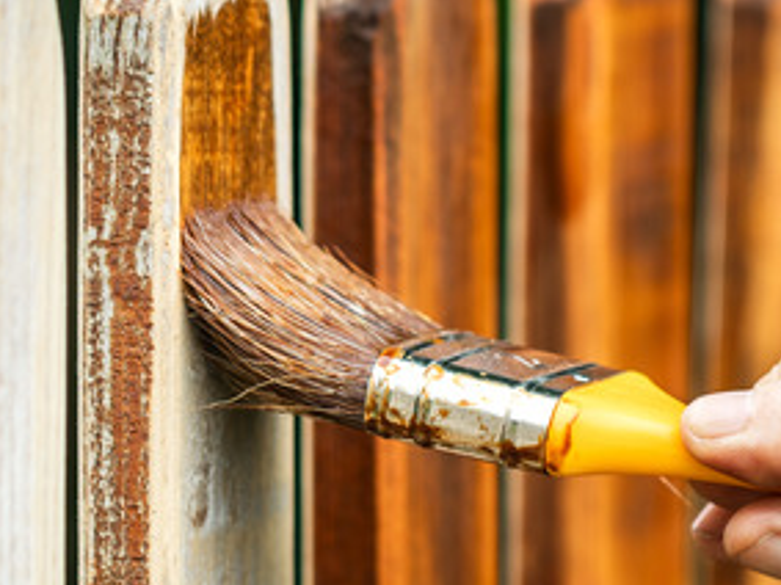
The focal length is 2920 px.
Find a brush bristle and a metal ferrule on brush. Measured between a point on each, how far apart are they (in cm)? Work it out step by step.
Brush bristle: pixel (288, 313), depth ~ 57.8 cm
Metal ferrule on brush: pixel (473, 395), depth ~ 57.4 cm
Gap across the image ~ 4.0 cm
Depth gap = 57.8 - 57.4 = 0.4 cm
Total distance = sqrt(gap across the image**2 + depth gap**2) = sqrt(4.0**2 + 0.4**2) = 4.0 cm
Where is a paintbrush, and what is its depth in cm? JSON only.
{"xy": [605, 409], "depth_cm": 57.7}
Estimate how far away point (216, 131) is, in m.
0.584
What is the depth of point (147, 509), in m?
0.562
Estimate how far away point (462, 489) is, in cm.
69.0
